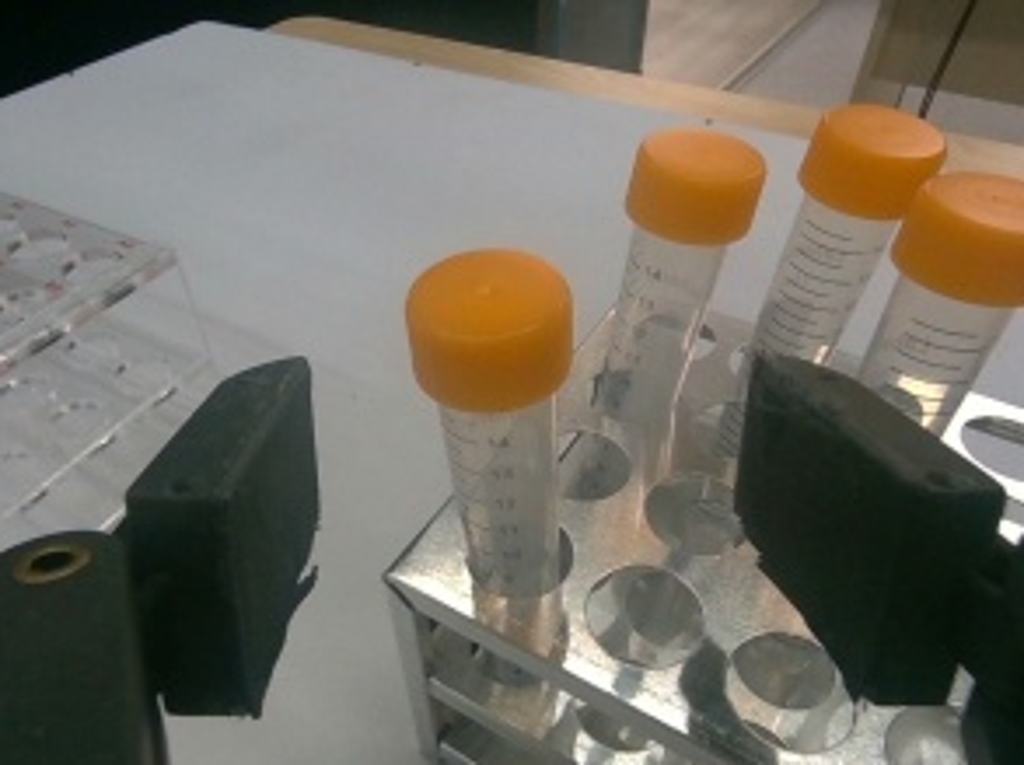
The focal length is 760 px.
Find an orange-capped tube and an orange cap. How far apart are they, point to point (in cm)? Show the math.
Orange-capped tube: pixel (987, 235), depth: about 10.0 cm
Orange cap: pixel (700, 169), depth: about 11.6 cm
Offset across the image: about 3.6 cm
Depth offset = 11.6 - 10.0 = 1.6 cm
Total distance = sqrt(offset across the image^2 + depth offset^2) = sqrt(3.6^2 + 1.6^2) = 3.9 cm
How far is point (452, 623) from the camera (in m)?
0.13
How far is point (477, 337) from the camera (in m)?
0.09
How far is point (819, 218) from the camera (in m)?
0.13
